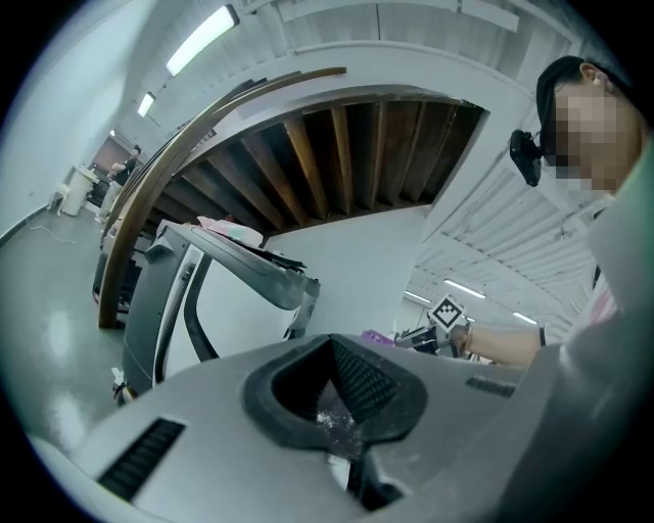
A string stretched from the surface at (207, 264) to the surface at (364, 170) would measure 1286 mm.
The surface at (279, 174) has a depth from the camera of 1106 mm.
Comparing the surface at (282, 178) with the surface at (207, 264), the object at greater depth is the surface at (282, 178).
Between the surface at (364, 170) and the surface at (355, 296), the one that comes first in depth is the surface at (364, 170).
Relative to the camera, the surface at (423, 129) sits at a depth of 835 mm.
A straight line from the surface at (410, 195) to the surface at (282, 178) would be 1384 mm long.
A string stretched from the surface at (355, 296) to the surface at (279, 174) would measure 1318 mm.
